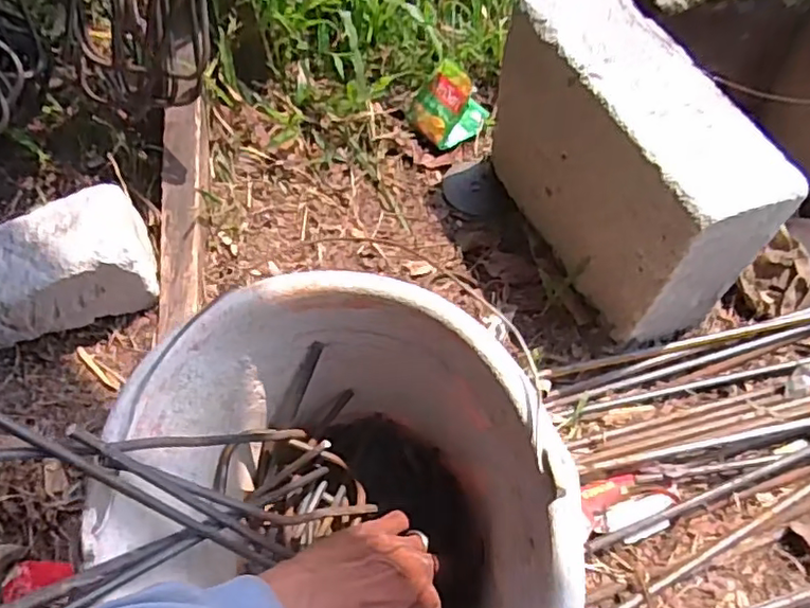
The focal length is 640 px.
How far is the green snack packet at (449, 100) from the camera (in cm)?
74.8
